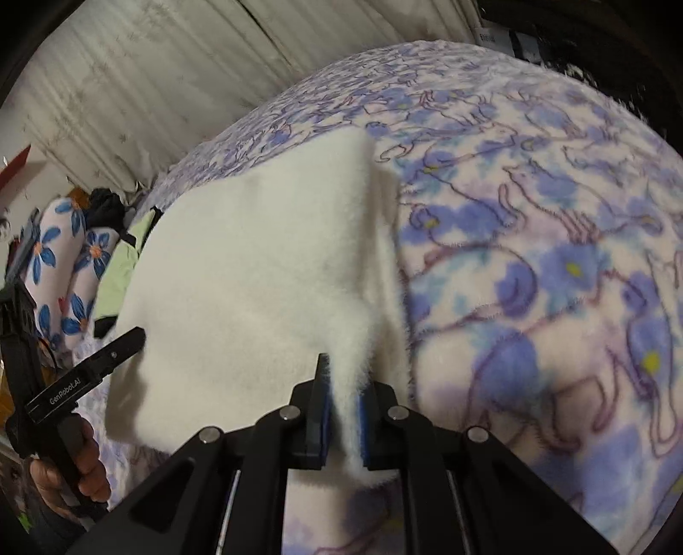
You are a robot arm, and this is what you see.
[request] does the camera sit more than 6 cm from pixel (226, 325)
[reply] yes
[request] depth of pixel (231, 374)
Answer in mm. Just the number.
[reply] 129
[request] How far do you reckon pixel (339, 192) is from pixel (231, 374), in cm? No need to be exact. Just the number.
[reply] 12
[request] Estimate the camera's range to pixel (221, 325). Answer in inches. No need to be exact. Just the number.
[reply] 6
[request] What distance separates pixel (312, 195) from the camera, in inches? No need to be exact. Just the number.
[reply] 6
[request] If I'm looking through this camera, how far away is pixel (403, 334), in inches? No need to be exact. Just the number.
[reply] 5
